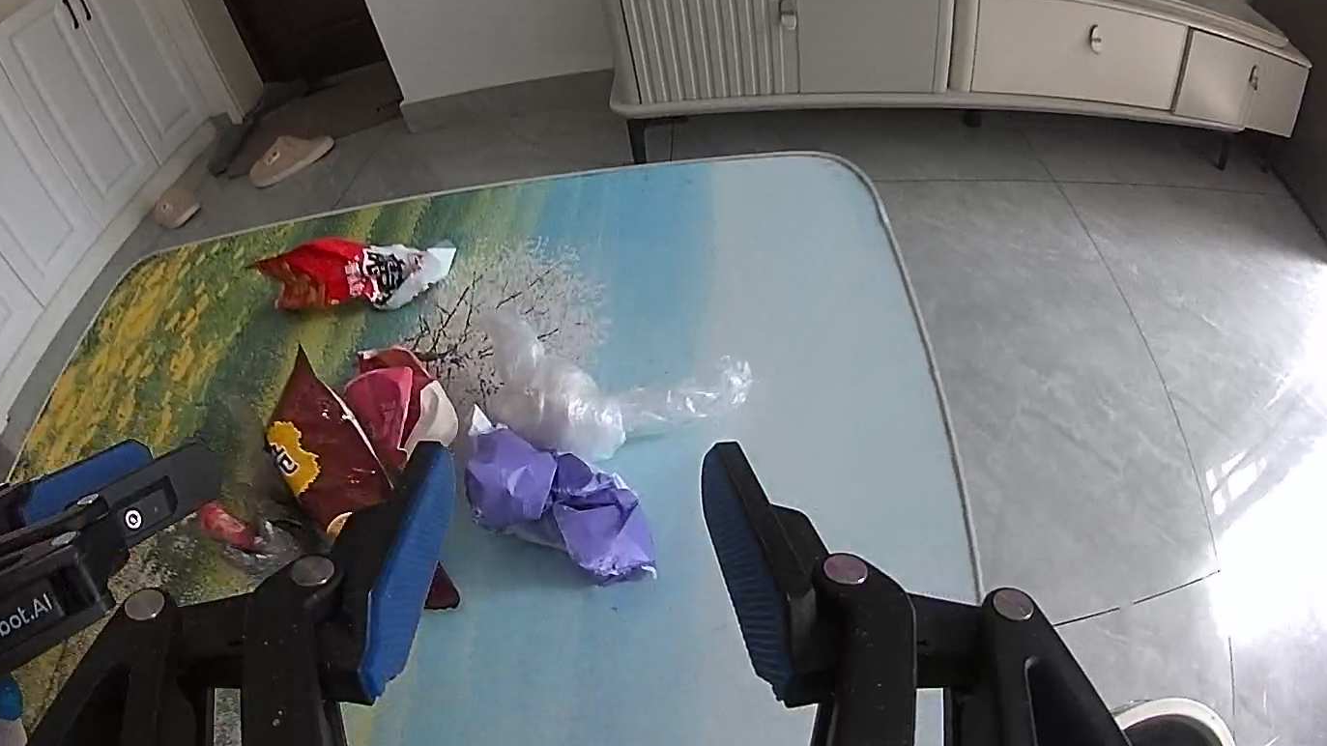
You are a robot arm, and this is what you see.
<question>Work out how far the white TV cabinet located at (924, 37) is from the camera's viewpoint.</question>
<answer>The range from the camera to the white TV cabinet located at (924, 37) is 82 cm.</answer>
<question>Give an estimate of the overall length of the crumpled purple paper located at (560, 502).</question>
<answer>The span of the crumpled purple paper located at (560, 502) along its longest direction is 6 cm.</answer>
